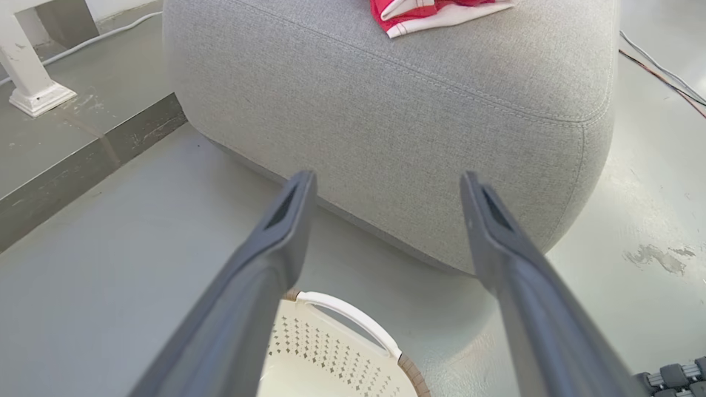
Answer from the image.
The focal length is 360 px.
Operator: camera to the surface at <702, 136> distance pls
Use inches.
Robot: Maybe 32.9 in.
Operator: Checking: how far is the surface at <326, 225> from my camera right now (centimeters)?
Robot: It's 58.3 cm away.
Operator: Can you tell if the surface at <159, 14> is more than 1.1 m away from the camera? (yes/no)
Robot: no
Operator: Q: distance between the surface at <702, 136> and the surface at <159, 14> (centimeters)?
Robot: Estimated: 137.4 cm.
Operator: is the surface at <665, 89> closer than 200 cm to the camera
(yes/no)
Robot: yes
